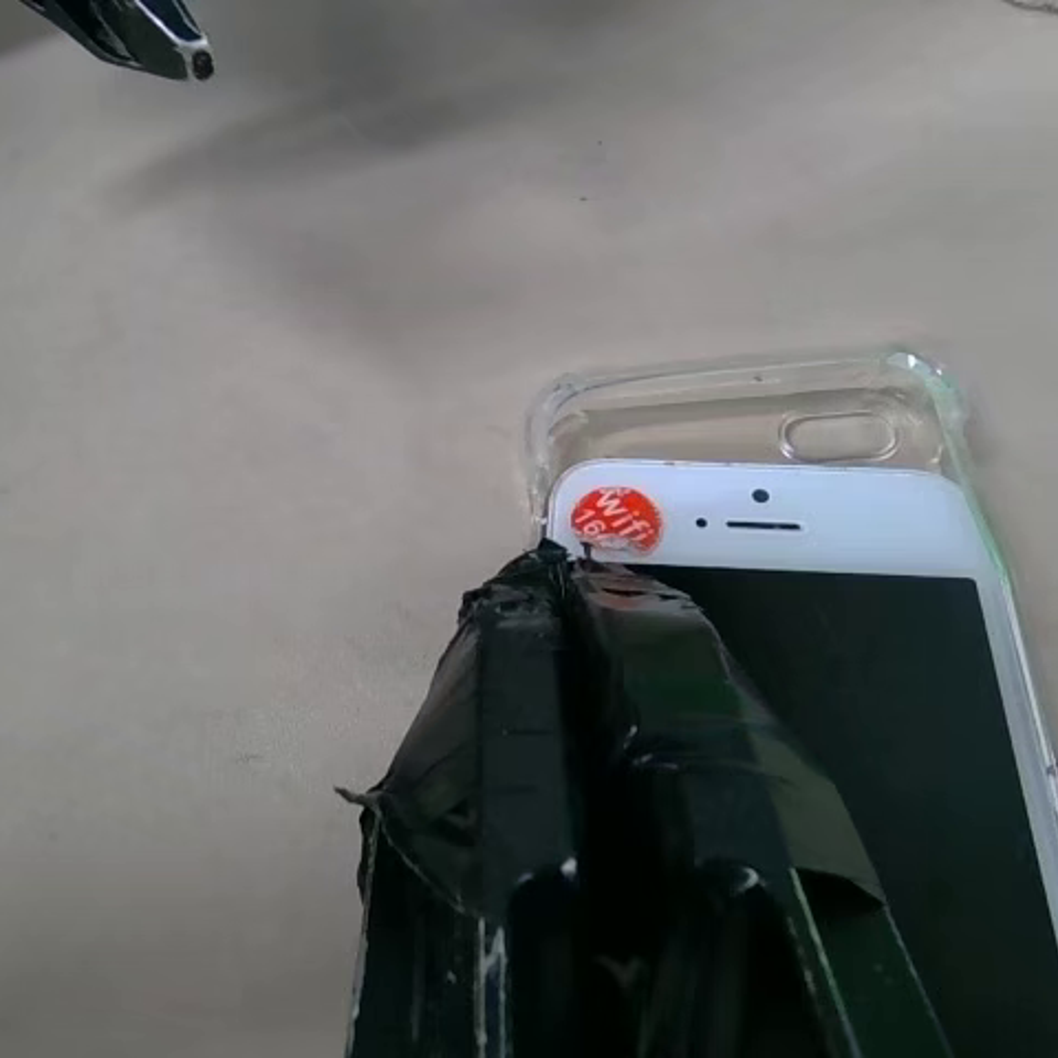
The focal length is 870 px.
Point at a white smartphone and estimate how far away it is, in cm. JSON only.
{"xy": [847, 583], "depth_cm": 10.5}
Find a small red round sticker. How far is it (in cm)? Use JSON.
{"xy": [611, 519], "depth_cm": 11.3}
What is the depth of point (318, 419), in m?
0.13
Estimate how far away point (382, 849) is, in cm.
6.1
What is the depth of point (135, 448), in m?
0.14
